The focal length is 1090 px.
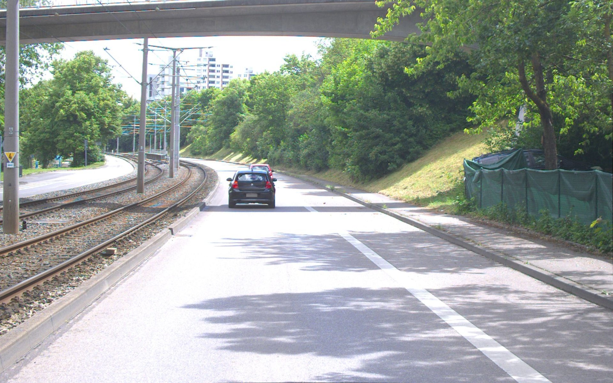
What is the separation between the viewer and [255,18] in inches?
1631

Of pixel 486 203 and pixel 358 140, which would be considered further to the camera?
pixel 358 140

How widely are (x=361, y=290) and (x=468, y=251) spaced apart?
7.32 m

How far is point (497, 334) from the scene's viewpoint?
34.5ft

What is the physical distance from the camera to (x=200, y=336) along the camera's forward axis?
1034cm

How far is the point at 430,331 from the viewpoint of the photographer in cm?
1079

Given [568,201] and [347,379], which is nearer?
[347,379]

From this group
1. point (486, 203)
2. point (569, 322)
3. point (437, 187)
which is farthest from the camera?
point (437, 187)

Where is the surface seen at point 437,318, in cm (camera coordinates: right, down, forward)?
(142, 139, 1164)

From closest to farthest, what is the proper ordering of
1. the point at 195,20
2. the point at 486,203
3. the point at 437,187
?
the point at 486,203
the point at 195,20
the point at 437,187

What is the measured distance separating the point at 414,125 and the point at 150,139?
14029mm

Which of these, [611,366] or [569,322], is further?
[569,322]

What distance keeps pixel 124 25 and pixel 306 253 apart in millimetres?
23755

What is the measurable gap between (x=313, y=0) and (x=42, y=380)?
32945mm

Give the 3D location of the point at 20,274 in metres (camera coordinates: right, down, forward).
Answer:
(-4.43, 1.34, 17.04)

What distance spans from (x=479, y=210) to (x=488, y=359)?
22.5 m

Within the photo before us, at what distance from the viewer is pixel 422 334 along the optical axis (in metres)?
10.6

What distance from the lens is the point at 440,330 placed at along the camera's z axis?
1085 centimetres

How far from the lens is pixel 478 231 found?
2587 cm

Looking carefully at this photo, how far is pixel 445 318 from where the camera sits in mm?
11681

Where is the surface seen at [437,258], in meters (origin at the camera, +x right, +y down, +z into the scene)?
(2.37, 1.26, 19.48)

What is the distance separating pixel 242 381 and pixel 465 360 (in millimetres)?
2124

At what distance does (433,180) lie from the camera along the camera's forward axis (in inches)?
1993
